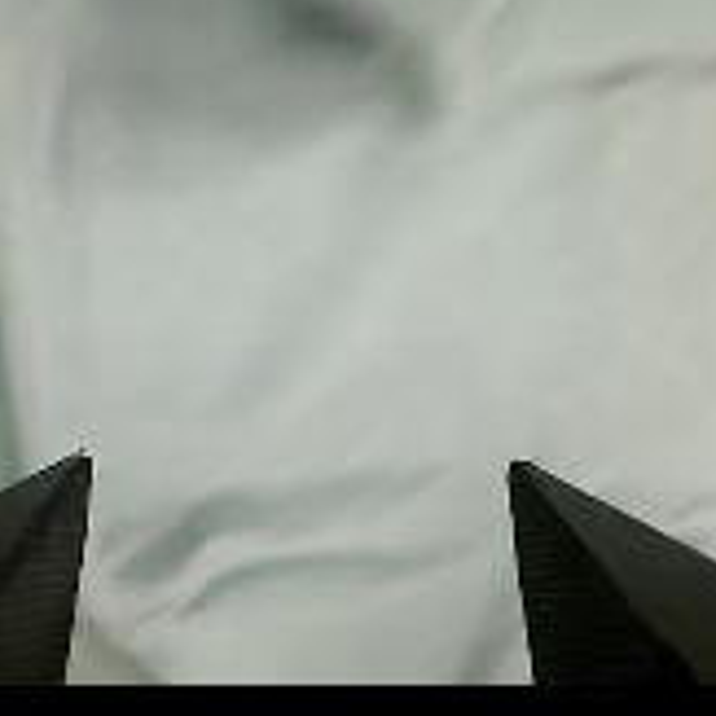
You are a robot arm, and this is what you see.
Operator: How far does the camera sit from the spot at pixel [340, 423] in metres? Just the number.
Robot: 0.286
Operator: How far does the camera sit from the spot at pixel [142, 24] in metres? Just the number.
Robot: 0.196
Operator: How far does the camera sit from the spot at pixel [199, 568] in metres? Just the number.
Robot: 0.296
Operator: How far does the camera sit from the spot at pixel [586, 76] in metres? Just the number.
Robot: 0.251
